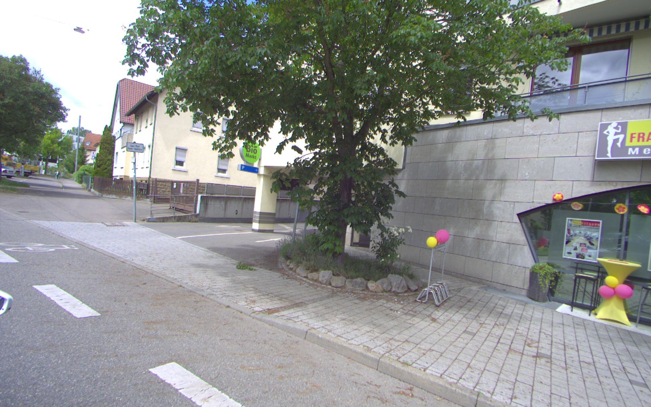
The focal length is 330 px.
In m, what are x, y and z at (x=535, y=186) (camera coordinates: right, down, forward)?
(4.98, -0.60, 7.98)

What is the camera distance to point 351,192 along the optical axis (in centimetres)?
759

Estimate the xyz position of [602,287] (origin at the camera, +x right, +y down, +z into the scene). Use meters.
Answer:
(5.41, 1.40, 6.57)

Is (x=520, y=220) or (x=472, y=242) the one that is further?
(x=472, y=242)

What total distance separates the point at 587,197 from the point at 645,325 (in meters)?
2.62

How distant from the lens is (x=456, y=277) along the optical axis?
921cm

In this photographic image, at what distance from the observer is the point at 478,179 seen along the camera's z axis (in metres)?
9.00

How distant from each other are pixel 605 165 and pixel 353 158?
540 cm

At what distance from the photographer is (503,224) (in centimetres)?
846

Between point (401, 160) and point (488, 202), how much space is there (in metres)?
3.24

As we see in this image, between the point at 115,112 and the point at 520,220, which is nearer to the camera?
the point at 520,220

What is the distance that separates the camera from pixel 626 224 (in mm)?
6871

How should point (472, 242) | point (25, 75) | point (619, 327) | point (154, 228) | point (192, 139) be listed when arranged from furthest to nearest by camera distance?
point (192, 139)
point (25, 75)
point (154, 228)
point (472, 242)
point (619, 327)

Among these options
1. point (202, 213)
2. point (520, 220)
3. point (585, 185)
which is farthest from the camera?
point (202, 213)

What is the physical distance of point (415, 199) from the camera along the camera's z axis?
417 inches

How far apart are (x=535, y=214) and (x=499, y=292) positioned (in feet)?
6.65

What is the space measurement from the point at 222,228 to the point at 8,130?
1443 cm

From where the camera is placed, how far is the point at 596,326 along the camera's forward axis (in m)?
6.11

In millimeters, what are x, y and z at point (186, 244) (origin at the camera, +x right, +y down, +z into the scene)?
(-4090, 894, 9750)

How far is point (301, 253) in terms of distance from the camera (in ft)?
26.7

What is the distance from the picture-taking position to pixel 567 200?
7.51 m

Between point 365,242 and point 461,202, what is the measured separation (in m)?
7.44

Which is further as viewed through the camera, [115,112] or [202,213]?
[115,112]
